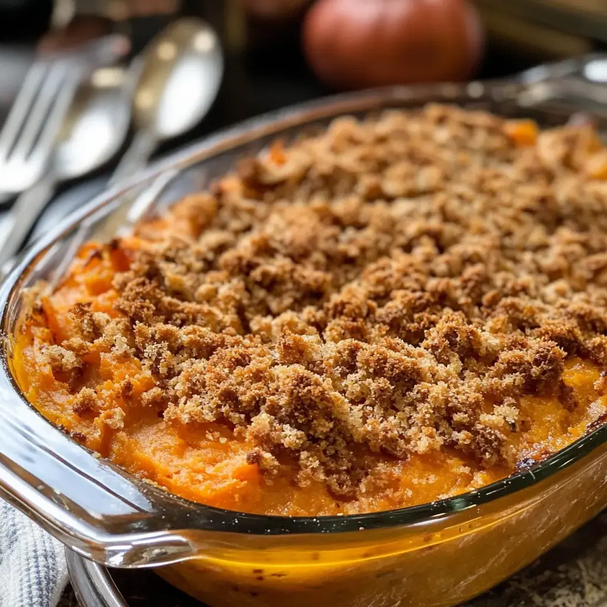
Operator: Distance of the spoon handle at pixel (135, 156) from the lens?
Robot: 19.5 in
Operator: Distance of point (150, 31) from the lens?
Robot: 20.8 in
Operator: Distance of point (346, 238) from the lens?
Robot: 15.3 in
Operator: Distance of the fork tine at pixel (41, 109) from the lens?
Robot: 19.8 in
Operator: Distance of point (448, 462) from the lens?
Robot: 12.8 in
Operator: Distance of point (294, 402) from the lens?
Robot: 12.8 in
